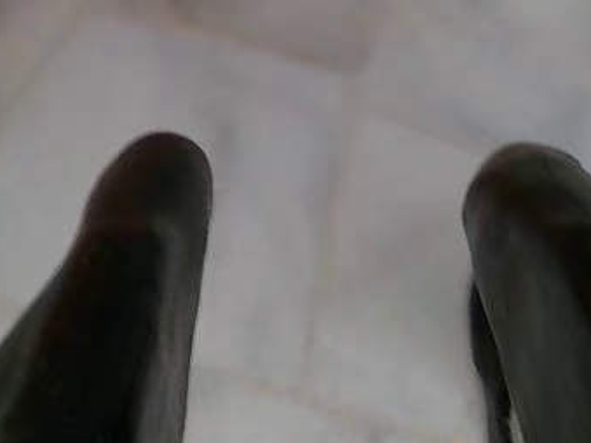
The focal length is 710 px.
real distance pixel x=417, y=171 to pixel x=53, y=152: 33 cm.
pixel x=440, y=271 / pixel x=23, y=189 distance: 39 cm.
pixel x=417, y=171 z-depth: 62 cm.
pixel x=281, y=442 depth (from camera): 65 cm.
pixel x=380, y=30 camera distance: 62 cm.
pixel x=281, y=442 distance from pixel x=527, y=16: 44 cm.
